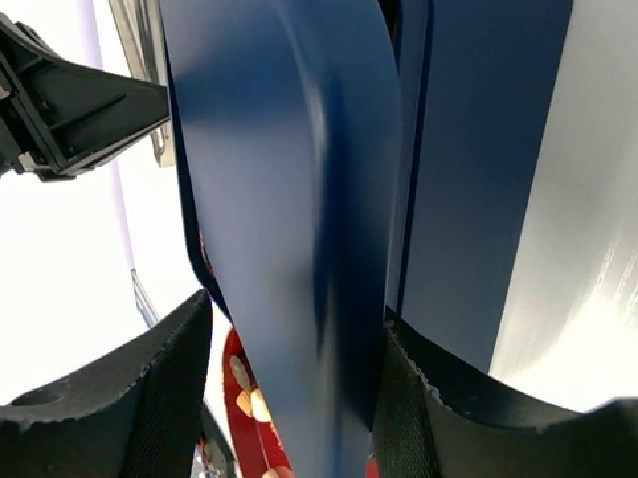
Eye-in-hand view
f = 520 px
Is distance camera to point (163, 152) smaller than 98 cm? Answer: yes
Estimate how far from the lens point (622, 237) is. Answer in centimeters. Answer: 14.8
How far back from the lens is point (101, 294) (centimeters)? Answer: 87.7
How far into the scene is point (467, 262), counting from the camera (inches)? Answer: 6.5
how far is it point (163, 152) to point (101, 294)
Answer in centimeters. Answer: 46.0
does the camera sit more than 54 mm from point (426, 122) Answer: yes
